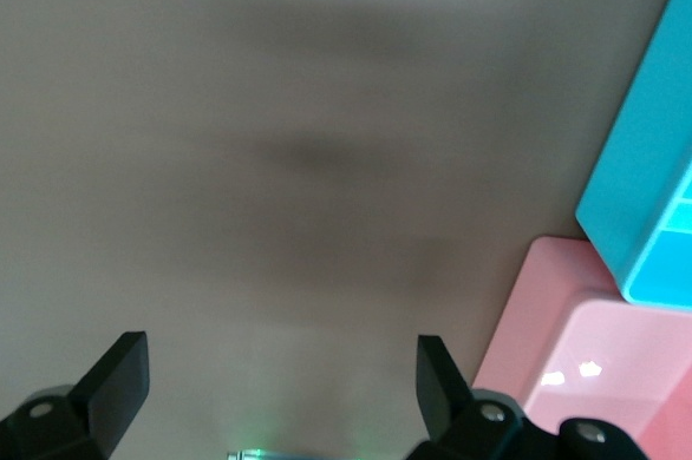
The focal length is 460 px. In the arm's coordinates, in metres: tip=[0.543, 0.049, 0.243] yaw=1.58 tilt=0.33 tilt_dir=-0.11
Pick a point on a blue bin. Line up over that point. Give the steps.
Blue bin: pixel (635, 207)
Spot straight below the gripper: (311, 128)
Offset right in the image: about 0.237 m
Offset up in the image: about -0.037 m
Image right, in the arm's axes = (cos(yaw), sin(yaw)) = (cos(1.58), sin(1.58)) = (-0.009, 1.000)
Image up, in the arm's axes = (-sin(yaw), cos(yaw)) = (-1.000, -0.009)
Move = offset right * image right + offset up * image up = 0.237 * (-0.009, 1.000) + (-0.037) * (-1.000, -0.009) = (0.035, 0.237) m
New position = tip + move = (0.543, 0.049) + (0.035, 0.237) = (0.578, 0.286) m
Length of the move = sqrt(0.035^2 + 0.237^2) = 0.240 m
Lined up before the move (within 0.02 m)? 0.240 >= 0.02, so no
